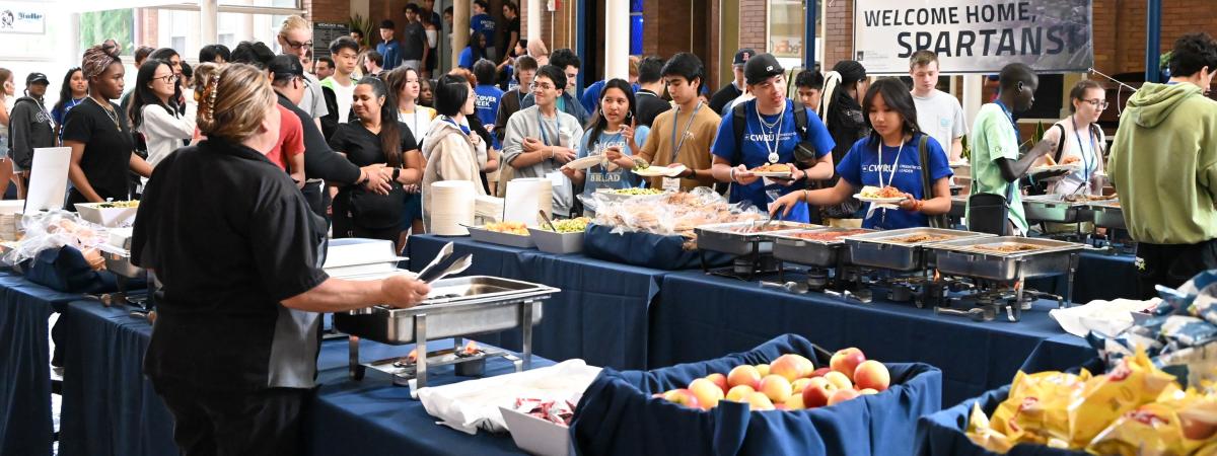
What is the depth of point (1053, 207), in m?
5.555
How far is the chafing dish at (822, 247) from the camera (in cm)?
392.2
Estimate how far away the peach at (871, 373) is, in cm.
237.1
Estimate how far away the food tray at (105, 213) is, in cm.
455.1
